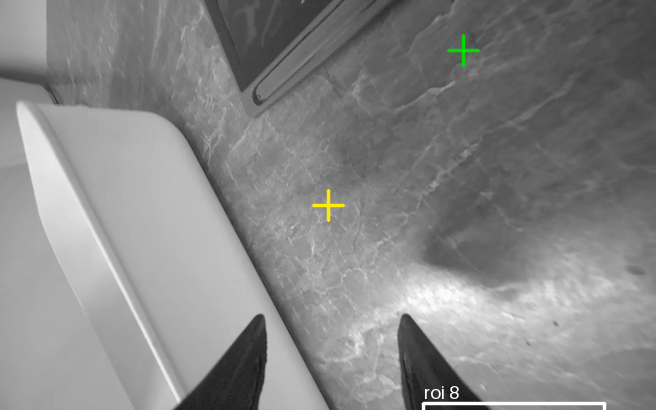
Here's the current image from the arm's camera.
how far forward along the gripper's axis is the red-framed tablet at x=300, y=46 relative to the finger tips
70 mm
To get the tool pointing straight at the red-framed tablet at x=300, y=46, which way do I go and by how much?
15 mm to the left / 100 mm up
